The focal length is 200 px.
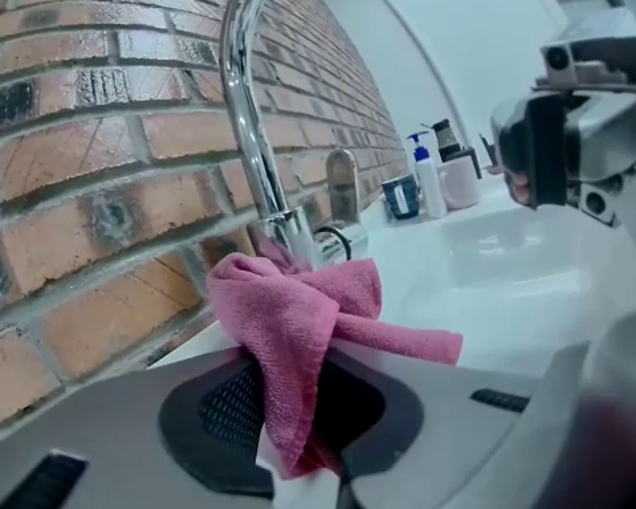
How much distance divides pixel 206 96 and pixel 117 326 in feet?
0.772

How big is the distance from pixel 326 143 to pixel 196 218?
299mm

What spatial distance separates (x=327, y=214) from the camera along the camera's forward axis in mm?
319

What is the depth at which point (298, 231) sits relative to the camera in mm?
133

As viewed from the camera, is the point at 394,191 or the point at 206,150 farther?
the point at 394,191

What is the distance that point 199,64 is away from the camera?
0.483ft

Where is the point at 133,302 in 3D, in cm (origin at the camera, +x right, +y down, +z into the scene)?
(-12.7, 3.7, 10.2)

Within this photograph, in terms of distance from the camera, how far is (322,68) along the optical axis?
41.9cm

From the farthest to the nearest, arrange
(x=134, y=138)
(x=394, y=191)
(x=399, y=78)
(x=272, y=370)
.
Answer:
(x=399, y=78) → (x=394, y=191) → (x=134, y=138) → (x=272, y=370)

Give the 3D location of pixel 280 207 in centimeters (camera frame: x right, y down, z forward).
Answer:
(-2.5, -3.1, 12.8)

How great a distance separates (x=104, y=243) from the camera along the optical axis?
0.291 ft

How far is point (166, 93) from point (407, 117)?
1.410 m

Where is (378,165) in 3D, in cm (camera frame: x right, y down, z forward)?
(20.1, -28.6, 61.2)

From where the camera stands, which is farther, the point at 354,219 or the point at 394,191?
the point at 394,191

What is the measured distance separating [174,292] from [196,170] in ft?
0.359

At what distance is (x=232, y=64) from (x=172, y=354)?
21.1cm

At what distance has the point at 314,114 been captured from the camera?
33.5 centimetres

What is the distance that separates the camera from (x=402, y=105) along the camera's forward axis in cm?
107.2

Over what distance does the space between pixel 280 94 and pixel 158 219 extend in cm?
27.7

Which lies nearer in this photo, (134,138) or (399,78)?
(134,138)

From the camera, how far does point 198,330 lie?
0.459 feet

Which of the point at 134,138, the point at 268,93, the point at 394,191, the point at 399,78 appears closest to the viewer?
the point at 134,138

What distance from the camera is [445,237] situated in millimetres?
340
